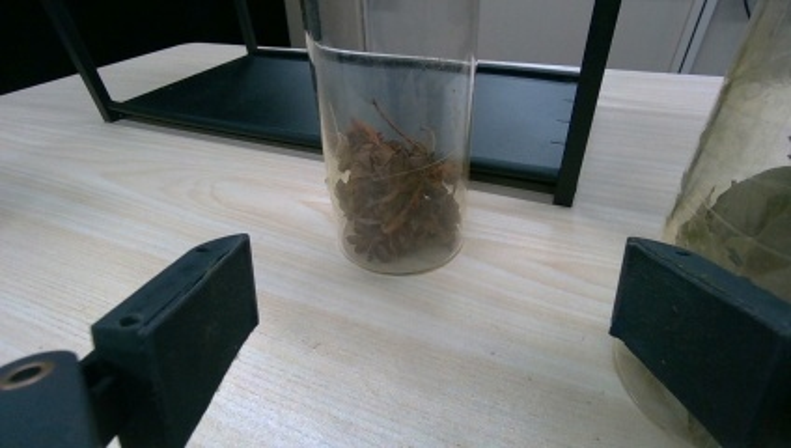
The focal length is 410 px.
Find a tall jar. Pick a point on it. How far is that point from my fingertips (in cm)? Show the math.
Where the fingertips would meet: at (427, 247), depth ≈ 11.2 cm
Tall jar: at (390, 47), depth ≈ 13.5 cm
Ahead = object depth − fingertip depth = 13.5 − 11.2 = 2.3 cm
Right of the fingertips ≈ -1.0 cm
Down from the fingertips ≈ -6.6 cm
Straight-line distance = √(ahead² + right² + down²) = √(2.3² + (-1.0)² + (-6.6)²) = 7.1 cm
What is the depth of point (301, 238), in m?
0.214
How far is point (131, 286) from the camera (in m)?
0.187
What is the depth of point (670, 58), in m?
1.332
